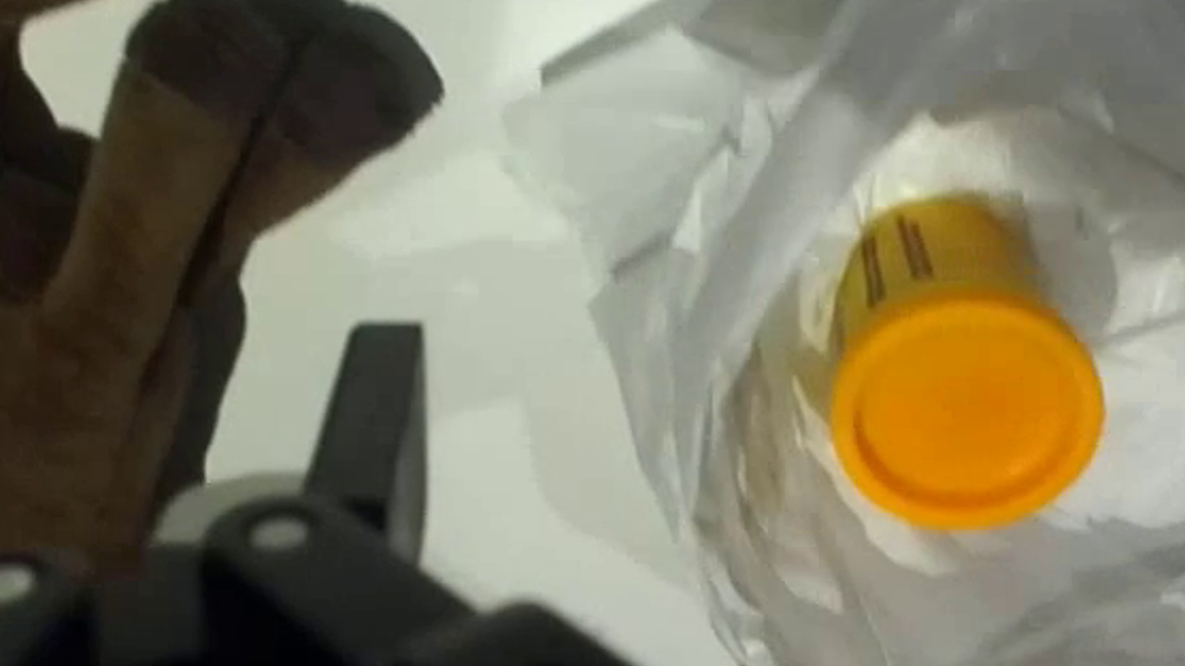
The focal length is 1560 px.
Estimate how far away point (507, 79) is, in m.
0.333
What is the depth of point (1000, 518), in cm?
30.4
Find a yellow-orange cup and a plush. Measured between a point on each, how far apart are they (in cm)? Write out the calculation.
Yellow-orange cup: pixel (966, 392), depth ~ 29.8 cm
Plush: pixel (11, 254), depth ~ 31.2 cm
Offset in the image plane ~ 18.9 cm
Depth offset = 31.2 - 29.8 = 1.4 cm
Straight-line distance = sqrt(offset in the image plane**2 + depth offset**2) = sqrt(18.9**2 + 1.4**2) = 19.0 cm
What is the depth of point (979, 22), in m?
0.272
